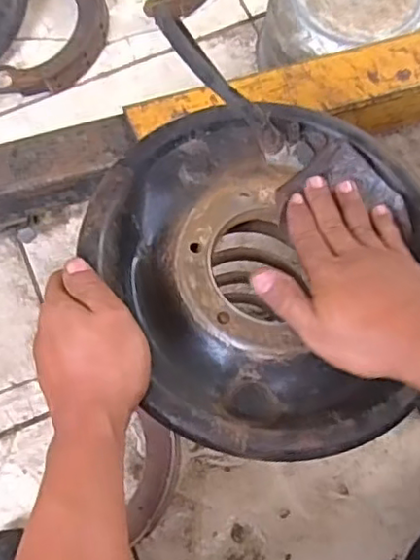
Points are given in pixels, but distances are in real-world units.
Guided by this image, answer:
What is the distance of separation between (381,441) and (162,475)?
24.6 cm

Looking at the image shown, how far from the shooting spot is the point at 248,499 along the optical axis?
0.70 metres

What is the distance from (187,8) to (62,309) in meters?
0.62

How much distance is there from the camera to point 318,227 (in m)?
0.46

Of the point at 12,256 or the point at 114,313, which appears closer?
the point at 114,313

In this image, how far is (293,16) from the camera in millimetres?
744

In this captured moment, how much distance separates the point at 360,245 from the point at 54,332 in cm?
21.2

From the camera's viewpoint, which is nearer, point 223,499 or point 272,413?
point 272,413

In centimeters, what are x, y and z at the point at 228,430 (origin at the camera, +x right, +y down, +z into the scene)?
(1.2, 9.4, 40.2)

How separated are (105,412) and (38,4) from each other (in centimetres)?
73.5

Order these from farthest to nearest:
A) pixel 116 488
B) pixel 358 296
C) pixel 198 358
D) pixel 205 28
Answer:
pixel 205 28 > pixel 198 358 > pixel 358 296 > pixel 116 488

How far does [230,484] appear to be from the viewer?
2.312 feet

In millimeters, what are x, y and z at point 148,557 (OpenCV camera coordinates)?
(-66, 297, 689)

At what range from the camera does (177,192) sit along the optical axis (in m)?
0.48

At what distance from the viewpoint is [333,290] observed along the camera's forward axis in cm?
40.6

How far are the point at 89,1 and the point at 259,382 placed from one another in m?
0.67

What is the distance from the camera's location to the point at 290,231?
1.513 feet

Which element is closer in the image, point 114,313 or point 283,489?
point 114,313

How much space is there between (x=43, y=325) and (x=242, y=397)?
0.14 m

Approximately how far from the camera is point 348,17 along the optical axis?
73.8 cm

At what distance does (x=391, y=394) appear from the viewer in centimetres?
42.0

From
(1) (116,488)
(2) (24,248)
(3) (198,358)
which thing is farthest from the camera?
(2) (24,248)

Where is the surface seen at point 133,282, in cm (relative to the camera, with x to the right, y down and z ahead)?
(-5.5, 0.2, 46.5)
